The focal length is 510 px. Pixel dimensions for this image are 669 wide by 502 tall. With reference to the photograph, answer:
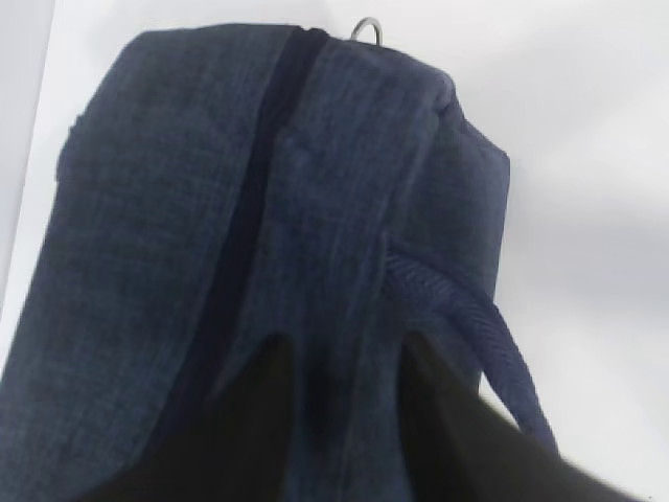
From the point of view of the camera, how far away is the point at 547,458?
0.071 m

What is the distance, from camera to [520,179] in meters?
0.231

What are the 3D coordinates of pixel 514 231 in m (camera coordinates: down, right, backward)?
(-0.002, 0.079, -0.229)

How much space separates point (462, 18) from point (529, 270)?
0.413 ft

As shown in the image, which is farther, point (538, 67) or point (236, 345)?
point (538, 67)

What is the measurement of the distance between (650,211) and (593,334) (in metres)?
0.055

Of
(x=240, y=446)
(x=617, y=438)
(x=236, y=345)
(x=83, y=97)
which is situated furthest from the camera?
(x=83, y=97)

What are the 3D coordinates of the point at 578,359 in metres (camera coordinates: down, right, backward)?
(0.050, 0.099, -0.212)

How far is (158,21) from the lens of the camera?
334mm

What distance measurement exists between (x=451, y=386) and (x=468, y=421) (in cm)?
1.2

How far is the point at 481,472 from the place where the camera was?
0.068m

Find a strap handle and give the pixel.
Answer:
(491,335)

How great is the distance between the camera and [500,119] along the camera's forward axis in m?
0.238

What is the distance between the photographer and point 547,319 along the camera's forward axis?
21.9cm

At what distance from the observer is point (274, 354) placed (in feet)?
0.342

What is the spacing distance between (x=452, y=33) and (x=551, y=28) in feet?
0.147

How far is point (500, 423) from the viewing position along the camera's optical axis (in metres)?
0.081

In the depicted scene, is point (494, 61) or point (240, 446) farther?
point (494, 61)
